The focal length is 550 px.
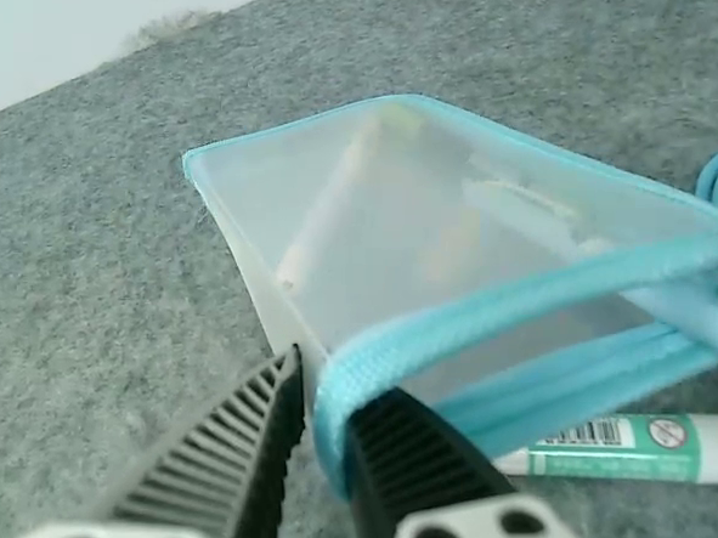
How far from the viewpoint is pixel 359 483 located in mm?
93

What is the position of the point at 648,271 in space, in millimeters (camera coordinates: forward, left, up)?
(117, -62, -1)

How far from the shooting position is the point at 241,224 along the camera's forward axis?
23.7 centimetres

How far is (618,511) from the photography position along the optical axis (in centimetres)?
16.2

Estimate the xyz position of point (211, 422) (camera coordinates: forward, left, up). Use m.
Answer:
(0.098, 0.026, -0.027)

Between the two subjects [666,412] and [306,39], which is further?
[306,39]

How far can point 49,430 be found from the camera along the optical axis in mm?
214

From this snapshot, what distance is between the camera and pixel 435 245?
0.210 metres

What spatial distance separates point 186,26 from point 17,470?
0.286m

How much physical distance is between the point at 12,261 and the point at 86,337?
0.235 ft

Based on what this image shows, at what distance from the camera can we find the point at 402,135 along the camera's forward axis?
25.5 centimetres

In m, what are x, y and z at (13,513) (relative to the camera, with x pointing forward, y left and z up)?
(0.198, 0.124, -0.088)

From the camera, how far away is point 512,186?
0.222m

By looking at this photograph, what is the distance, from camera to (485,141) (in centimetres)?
24.0

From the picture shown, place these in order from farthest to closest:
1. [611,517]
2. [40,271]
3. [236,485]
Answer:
[40,271], [611,517], [236,485]

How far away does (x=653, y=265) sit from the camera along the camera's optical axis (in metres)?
0.118

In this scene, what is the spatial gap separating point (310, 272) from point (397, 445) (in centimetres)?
12.1

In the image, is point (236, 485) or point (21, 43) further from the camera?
point (21, 43)

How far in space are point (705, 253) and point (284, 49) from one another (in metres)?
0.275

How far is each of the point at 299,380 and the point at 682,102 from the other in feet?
0.737

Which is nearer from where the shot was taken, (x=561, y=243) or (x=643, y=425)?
(x=643, y=425)

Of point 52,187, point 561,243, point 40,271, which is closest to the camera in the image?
point 561,243

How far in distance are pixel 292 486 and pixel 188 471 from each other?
0.350ft
